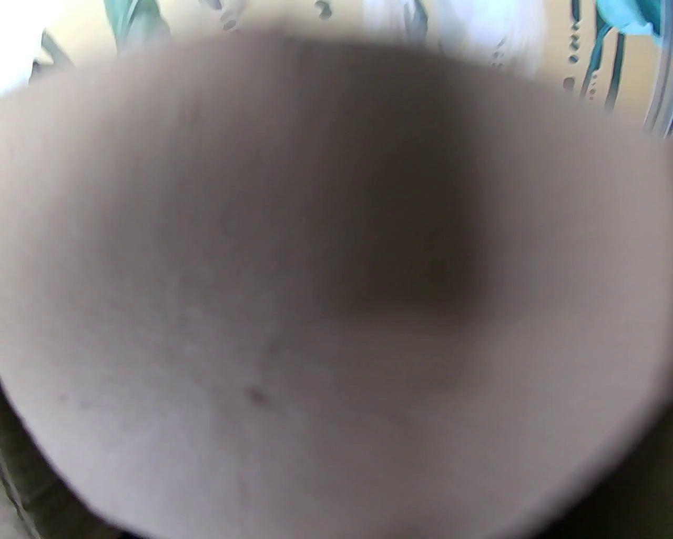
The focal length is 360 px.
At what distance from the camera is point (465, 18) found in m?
0.24

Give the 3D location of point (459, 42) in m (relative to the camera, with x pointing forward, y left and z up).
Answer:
(0.269, -0.159, 0.233)

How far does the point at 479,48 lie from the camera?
27.0cm

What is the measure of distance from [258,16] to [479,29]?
8.60 inches

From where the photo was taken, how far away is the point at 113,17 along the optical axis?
23.2 cm

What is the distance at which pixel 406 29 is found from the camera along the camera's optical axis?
0.27 m

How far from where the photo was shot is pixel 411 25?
0.26 meters

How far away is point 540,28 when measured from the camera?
0.23 meters

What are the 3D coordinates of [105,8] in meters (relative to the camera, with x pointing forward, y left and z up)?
(0.220, 0.194, 0.259)

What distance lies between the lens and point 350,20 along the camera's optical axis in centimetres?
26.2

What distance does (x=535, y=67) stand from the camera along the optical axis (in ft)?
0.89

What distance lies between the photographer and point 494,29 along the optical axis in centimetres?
24.5

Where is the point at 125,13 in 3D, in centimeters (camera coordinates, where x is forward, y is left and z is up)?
(23.3, 17.2, 25.2)
